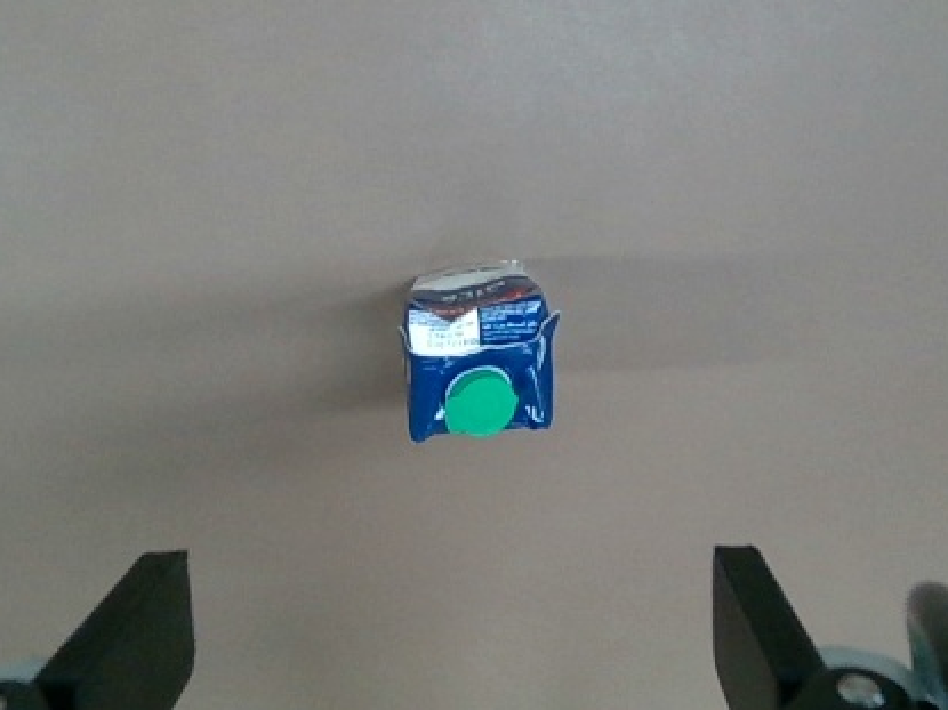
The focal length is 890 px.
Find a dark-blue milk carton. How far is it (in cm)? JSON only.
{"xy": [476, 323], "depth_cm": 41.3}
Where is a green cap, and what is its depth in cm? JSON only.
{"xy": [483, 398], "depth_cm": 41.3}
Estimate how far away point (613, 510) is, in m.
0.637
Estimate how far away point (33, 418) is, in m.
0.618
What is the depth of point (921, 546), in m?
0.648
